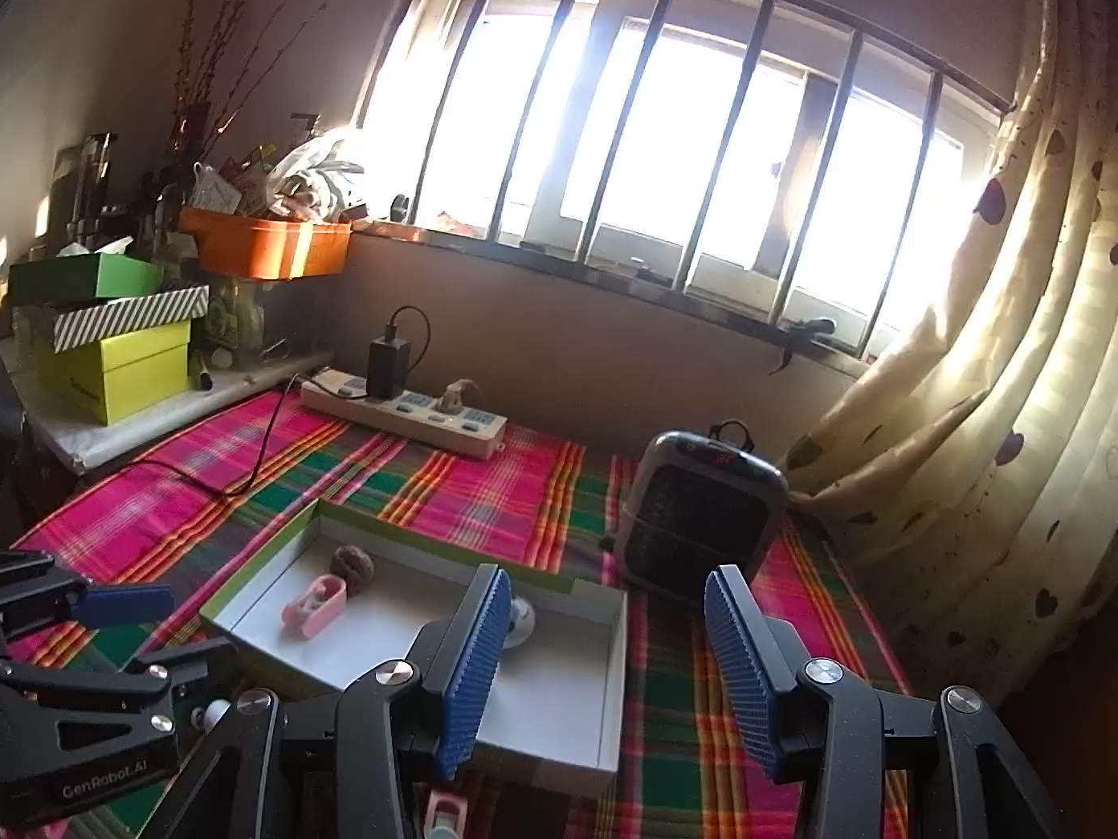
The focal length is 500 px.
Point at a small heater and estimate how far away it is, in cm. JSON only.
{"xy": [707, 506], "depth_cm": 35.7}
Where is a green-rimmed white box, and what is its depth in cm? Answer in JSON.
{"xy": [551, 720], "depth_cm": 25.7}
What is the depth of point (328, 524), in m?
0.329
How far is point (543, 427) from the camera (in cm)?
70.1
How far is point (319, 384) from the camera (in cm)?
51.9
